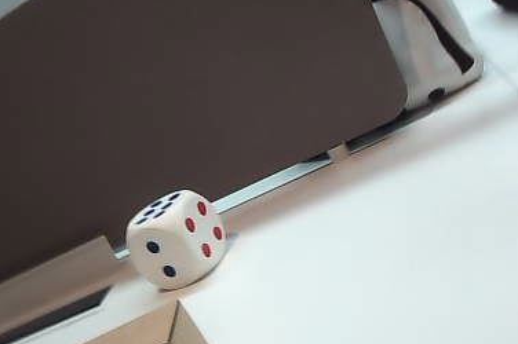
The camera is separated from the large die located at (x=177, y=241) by 0.647 m.
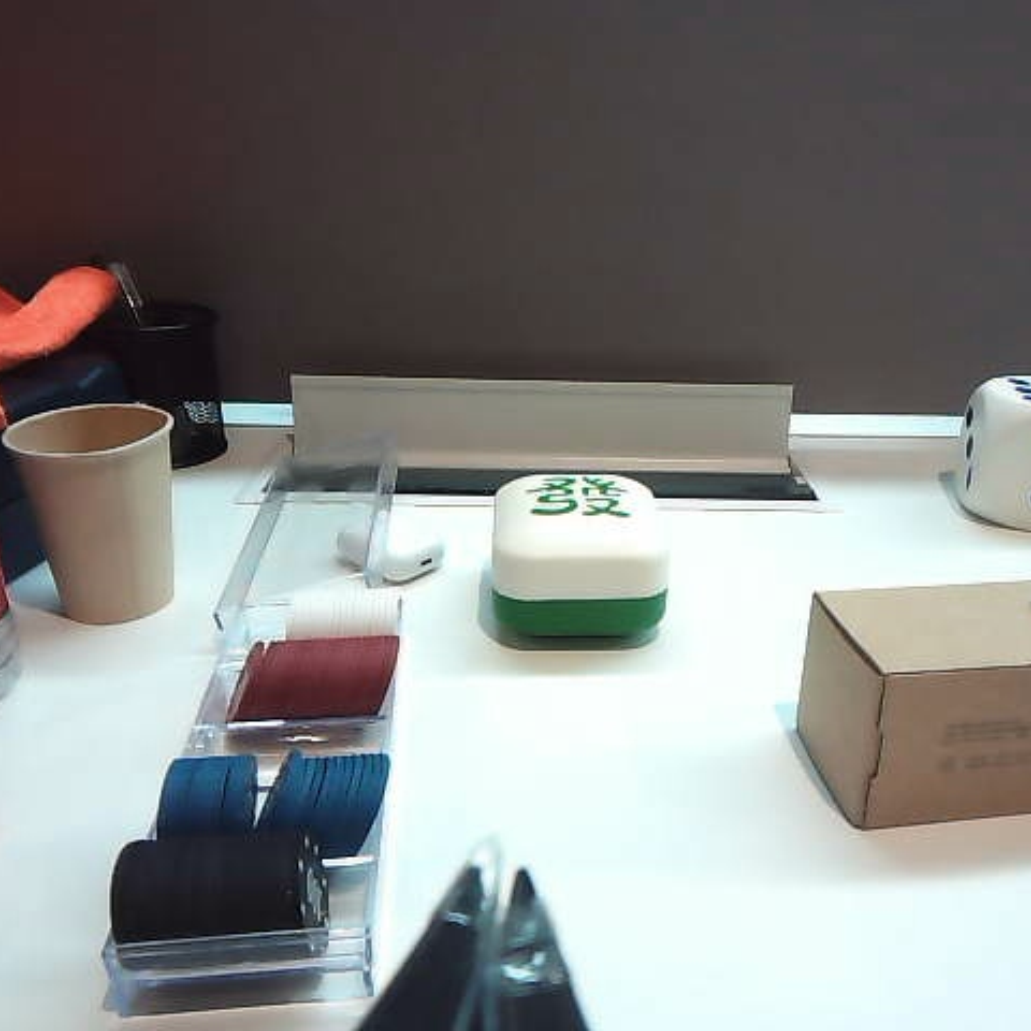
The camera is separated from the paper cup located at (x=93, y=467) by 0.449 m.
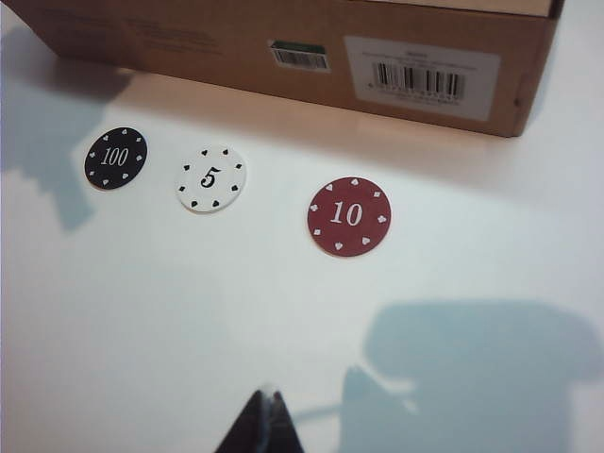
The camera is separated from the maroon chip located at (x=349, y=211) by 0.197 m.
